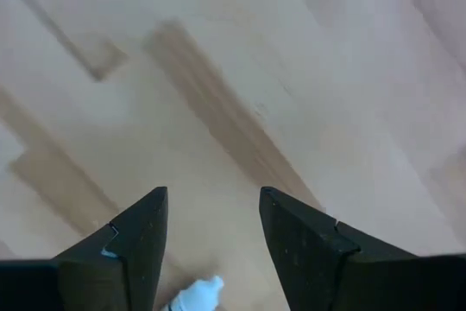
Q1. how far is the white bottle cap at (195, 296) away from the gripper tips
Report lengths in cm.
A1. From the fingertips, the distance to the white bottle cap at (195, 296) comes to 5.4 cm.

